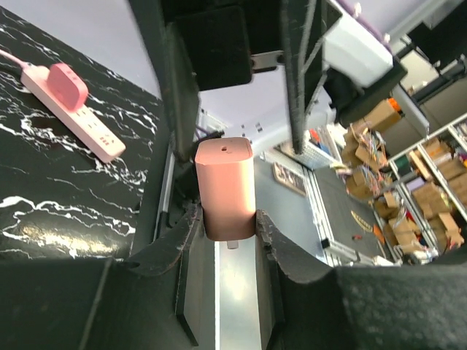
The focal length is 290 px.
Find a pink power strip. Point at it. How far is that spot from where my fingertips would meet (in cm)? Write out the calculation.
Where the fingertips would meet: at (230, 214), depth ≈ 14.9 cm
Pink power strip: at (57, 87), depth ≈ 46.2 cm
Forward = object depth - fingertip depth = 46.2 - 14.9 = 31.3 cm
Right of the fingertips ≈ -28.9 cm
Down from the fingertips ≈ -16.8 cm
Straight-line distance = √(forward² + right² + down²) = √(31.3² + (-28.9)² + (-16.8)²) = 45.8 cm
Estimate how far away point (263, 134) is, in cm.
47.5
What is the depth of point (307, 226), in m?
0.842
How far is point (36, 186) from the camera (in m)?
0.406
